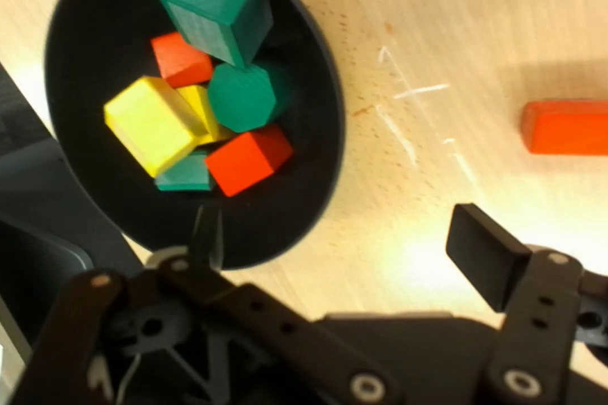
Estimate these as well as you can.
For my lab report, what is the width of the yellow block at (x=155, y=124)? Roughly 4.1 centimetres
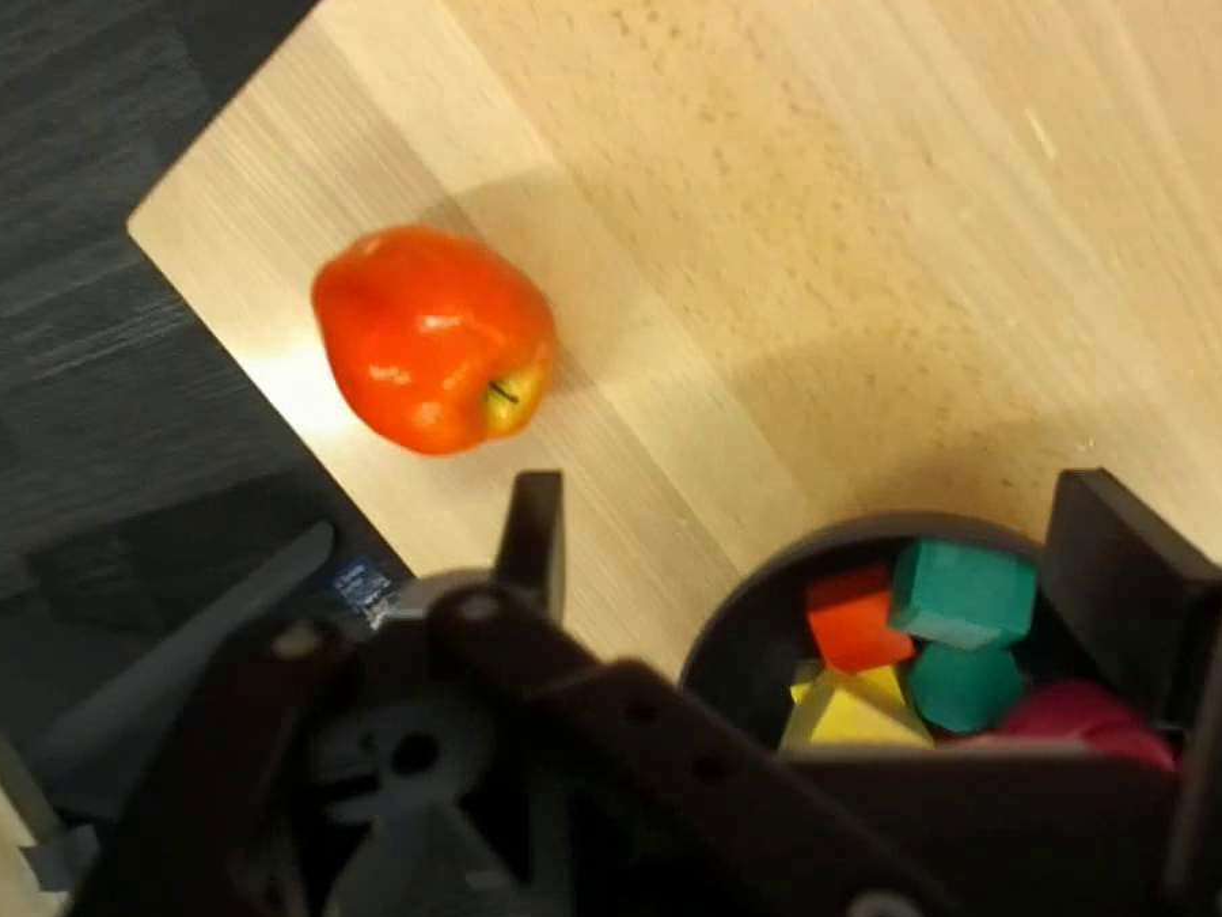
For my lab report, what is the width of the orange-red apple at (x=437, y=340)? Roughly 7.6 centimetres
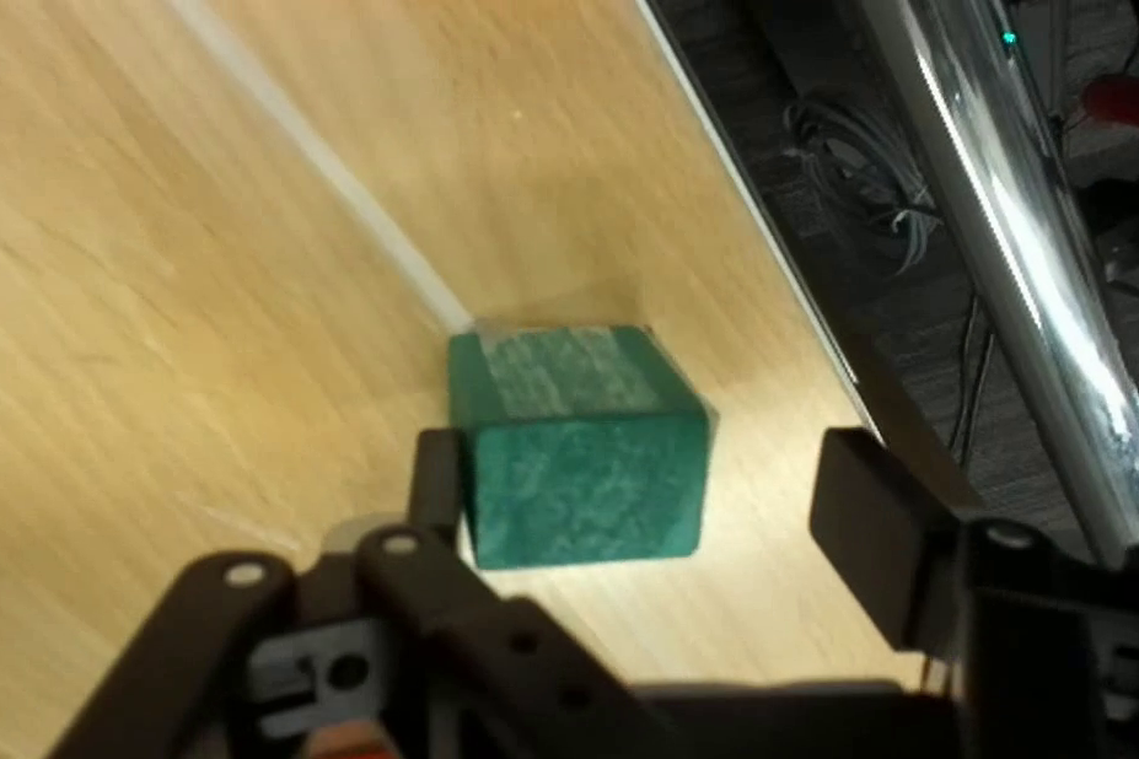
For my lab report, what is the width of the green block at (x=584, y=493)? Roughly 4.0 centimetres
